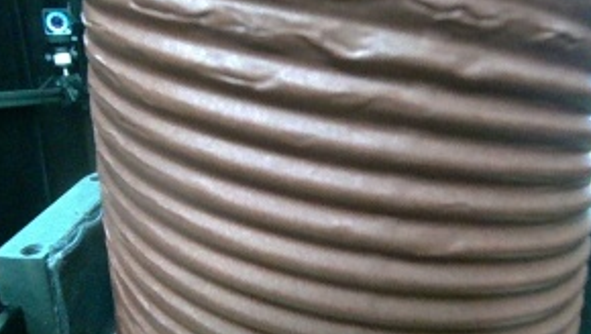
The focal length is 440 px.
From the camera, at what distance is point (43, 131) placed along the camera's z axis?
1305mm

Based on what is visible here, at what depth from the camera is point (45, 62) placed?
131.7cm

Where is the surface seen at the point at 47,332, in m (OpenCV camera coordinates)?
(-0.036, 0.024, 0.064)

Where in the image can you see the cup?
[351, 161]

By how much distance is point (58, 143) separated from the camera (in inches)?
53.33

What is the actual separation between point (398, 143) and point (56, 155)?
1511 mm

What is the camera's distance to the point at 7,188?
1.20 metres

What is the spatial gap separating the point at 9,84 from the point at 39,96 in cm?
8.7

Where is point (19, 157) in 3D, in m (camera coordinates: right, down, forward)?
(-0.776, -0.026, 1.233)

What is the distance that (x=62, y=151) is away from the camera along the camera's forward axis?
4.509 feet

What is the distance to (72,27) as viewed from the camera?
1322 millimetres

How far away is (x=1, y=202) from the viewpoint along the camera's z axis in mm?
1190

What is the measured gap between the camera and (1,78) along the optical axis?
3.855 ft
